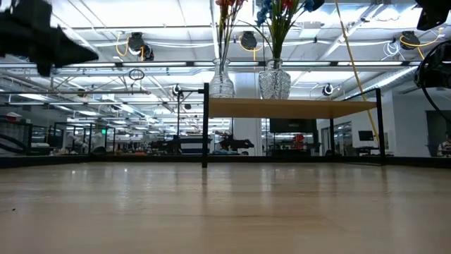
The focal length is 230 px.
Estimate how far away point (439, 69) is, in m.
0.543
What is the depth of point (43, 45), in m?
0.351
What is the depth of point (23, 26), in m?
0.370
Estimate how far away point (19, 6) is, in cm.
37.3
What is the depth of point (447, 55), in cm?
51.1
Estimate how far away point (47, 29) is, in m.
0.332
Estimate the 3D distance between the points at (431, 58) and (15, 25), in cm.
85.0
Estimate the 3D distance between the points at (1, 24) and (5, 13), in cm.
2.2
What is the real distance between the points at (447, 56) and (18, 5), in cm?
83.9
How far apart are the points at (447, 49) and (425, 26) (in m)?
0.196
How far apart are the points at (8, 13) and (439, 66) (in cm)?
88.6
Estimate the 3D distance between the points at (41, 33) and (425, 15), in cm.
61.1
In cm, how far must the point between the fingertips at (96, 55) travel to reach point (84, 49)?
2.6
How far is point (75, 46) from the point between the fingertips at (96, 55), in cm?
3.9
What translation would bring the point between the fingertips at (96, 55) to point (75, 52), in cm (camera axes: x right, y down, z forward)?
-1.9, 0.6, -3.5
